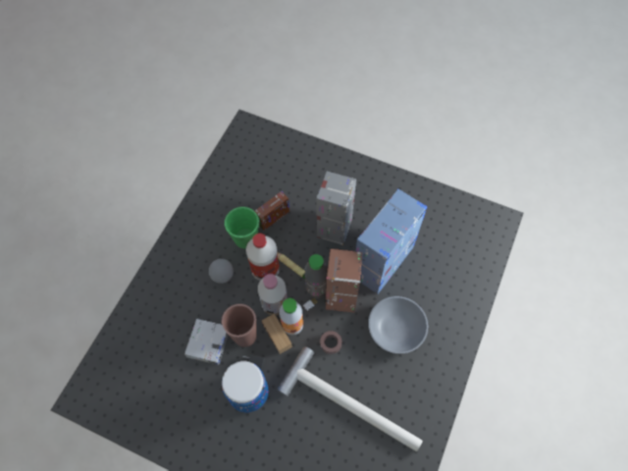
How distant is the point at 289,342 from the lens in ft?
4.286

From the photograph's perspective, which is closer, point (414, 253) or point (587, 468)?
point (414, 253)

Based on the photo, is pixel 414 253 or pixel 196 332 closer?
pixel 196 332

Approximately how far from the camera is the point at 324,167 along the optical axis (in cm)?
154.2

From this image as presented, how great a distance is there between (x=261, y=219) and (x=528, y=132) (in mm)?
1760

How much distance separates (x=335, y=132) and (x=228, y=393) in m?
1.746

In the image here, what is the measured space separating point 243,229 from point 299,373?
1.276 ft

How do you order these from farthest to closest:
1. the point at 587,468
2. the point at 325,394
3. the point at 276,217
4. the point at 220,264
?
the point at 587,468
the point at 276,217
the point at 220,264
the point at 325,394

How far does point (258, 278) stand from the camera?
1.390 m

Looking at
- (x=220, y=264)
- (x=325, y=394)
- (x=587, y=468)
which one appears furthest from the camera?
(x=587, y=468)

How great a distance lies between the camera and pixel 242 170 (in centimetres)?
154.0

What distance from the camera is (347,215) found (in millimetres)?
1344

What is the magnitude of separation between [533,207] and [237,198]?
1.531 meters

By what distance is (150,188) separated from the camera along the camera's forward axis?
8.498ft

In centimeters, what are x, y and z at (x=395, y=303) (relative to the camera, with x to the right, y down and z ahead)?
(18.8, 15.6, 135.4)

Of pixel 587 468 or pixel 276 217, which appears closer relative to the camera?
pixel 276 217

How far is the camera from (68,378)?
2227 mm

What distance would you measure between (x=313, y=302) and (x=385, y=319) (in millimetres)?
169

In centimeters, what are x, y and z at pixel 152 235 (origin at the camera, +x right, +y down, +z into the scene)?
(-68.0, -0.2, 249.0)

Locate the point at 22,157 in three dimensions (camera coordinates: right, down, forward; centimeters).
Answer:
(-131.7, -35.2, 266.9)

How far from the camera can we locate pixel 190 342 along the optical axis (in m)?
1.311

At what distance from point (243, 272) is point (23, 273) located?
143.5cm

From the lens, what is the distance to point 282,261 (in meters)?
1.414
